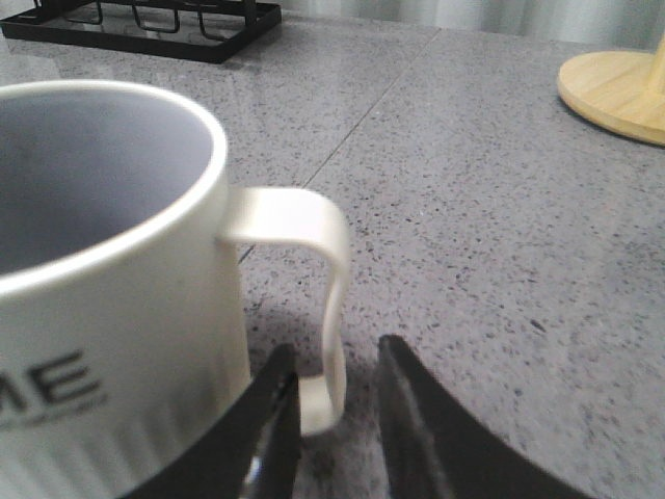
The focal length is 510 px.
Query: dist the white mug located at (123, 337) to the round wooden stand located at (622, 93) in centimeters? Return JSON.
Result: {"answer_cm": 35.0}
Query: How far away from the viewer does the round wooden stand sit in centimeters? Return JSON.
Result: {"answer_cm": 33.2}
